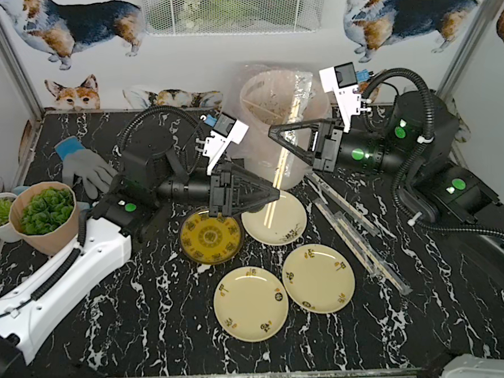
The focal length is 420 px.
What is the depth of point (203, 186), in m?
0.61
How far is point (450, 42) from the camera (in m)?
1.13
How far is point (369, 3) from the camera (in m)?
1.05
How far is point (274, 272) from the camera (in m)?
0.92
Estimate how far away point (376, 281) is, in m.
0.91
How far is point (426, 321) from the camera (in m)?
0.85
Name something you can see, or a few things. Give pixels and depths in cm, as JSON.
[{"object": "grey blue work glove", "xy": [95, 174], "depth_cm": 106.4}]
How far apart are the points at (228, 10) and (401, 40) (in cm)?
52.5
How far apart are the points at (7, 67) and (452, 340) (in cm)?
120.1
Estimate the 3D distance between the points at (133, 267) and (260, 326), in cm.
30.0
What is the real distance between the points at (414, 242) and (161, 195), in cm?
65.2
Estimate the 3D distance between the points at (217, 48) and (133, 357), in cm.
76.4
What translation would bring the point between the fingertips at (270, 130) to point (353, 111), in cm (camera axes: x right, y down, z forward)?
10.9, -2.4, -3.7
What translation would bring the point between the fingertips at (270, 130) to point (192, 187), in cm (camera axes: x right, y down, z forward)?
-11.4, 8.3, -0.4
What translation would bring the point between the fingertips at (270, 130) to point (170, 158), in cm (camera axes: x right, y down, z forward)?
-13.9, 3.9, -5.9
